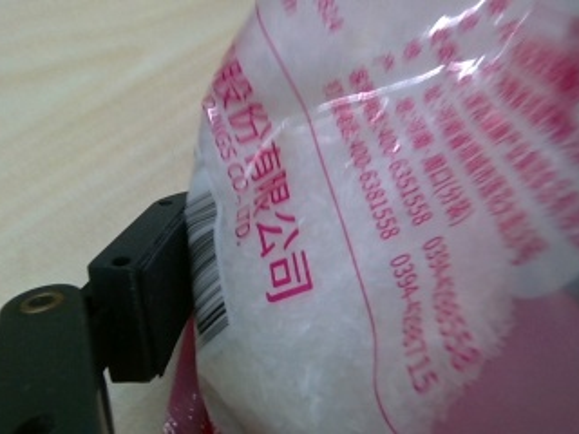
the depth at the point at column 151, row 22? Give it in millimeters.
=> 166
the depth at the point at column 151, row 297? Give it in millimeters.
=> 74
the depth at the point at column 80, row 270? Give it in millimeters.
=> 110
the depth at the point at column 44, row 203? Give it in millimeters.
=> 119
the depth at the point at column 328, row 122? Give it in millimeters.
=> 66
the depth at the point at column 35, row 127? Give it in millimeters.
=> 133
